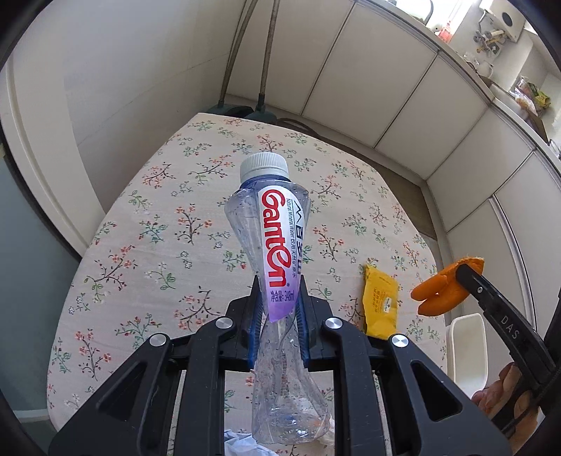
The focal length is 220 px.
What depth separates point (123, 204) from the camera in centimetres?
24.6

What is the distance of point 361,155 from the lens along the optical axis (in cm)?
104.2

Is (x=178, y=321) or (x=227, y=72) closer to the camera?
(x=178, y=321)

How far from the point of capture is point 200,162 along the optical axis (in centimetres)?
33.2

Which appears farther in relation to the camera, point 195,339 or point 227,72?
point 227,72

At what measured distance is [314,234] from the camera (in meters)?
0.33

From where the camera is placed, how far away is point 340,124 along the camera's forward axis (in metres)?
0.92

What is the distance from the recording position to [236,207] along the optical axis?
10.7 cm

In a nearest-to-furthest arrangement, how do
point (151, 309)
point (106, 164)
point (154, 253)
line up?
point (151, 309) → point (154, 253) → point (106, 164)

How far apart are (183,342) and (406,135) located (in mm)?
1154

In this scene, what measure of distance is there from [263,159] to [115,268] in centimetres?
22.5

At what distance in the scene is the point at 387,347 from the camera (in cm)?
6.1

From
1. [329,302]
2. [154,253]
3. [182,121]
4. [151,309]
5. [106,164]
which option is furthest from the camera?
[182,121]

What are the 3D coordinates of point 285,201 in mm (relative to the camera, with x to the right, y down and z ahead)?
(2, -13, 101)

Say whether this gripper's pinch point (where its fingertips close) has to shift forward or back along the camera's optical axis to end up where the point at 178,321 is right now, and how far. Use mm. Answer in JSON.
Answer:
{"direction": "forward", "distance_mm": 74}

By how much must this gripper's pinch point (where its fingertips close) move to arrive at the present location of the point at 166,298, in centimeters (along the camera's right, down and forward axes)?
(-12.9, 4.3, 8.1)

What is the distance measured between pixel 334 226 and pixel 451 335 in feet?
1.14

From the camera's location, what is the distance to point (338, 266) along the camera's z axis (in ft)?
1.01

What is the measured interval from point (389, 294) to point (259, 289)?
268 mm

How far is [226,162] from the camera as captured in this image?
1.135 ft

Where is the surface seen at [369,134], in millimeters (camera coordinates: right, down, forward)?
(436, -460, 922)

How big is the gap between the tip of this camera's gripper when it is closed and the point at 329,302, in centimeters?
17.0

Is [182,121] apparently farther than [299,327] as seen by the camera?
Yes

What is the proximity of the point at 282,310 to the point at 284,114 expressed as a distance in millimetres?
1017

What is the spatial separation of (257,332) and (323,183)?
345 mm

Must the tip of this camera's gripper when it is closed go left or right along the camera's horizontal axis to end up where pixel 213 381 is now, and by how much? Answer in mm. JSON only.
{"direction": "left", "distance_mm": 18}

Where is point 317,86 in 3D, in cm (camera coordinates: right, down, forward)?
(16.0, -61.6, 77.9)
